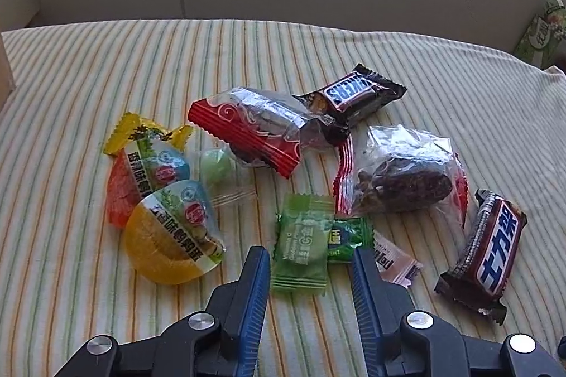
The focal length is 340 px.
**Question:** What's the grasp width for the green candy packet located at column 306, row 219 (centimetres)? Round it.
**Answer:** 2 cm.

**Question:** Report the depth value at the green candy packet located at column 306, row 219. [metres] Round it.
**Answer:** 0.15 m.

